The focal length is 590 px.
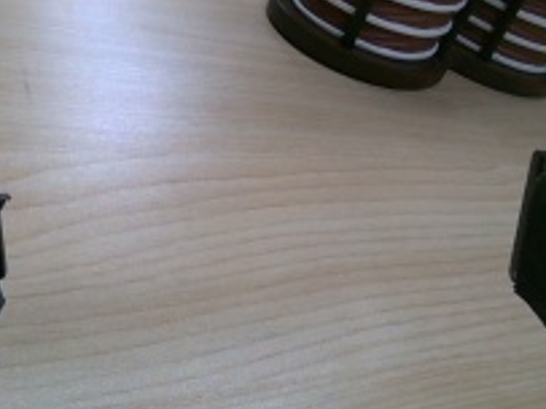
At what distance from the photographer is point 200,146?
0.213m

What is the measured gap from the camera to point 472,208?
0.248 m

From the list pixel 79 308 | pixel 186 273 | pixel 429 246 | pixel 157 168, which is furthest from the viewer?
pixel 429 246

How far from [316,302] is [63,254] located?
74 millimetres

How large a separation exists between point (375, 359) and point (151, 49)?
16.2 centimetres

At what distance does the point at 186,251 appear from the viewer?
6.79 inches

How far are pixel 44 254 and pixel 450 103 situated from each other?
238mm

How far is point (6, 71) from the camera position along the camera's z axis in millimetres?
204

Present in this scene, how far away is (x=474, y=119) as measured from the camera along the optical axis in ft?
1.034

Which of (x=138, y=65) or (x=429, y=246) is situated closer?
(x=429, y=246)

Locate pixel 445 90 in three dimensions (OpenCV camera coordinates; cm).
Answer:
(9.3, -6.3, 33.1)

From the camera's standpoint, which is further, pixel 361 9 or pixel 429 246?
pixel 361 9

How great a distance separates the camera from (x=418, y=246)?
0.709 feet

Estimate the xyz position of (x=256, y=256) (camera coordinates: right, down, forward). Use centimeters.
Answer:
(-0.6, 1.6, 18.2)

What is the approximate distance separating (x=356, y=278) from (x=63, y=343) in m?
0.094

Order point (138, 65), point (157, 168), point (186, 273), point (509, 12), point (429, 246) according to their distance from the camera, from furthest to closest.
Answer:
1. point (509, 12)
2. point (138, 65)
3. point (429, 246)
4. point (157, 168)
5. point (186, 273)

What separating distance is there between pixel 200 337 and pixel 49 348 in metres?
0.038

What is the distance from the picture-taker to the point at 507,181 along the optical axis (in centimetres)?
27.5

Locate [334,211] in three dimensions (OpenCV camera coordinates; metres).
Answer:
(0.021, 0.002, 0.214)

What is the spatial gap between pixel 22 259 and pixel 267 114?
128 millimetres

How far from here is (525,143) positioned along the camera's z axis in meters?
0.314

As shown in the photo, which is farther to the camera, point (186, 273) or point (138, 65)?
point (138, 65)

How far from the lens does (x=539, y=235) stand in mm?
96
